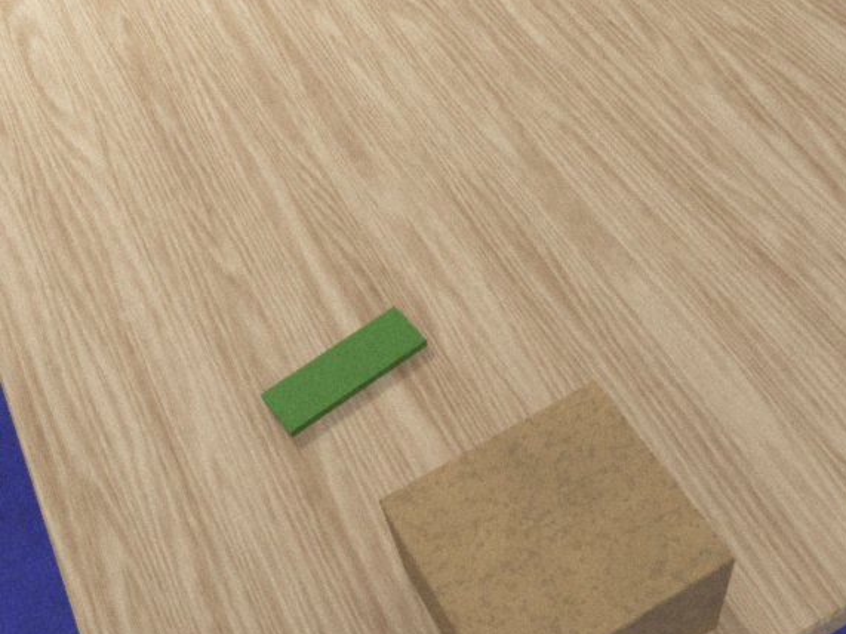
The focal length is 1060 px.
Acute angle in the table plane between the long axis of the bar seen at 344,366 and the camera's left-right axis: 36°
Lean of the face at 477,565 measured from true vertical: 90°
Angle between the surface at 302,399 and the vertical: 90°
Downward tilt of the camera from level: 53°
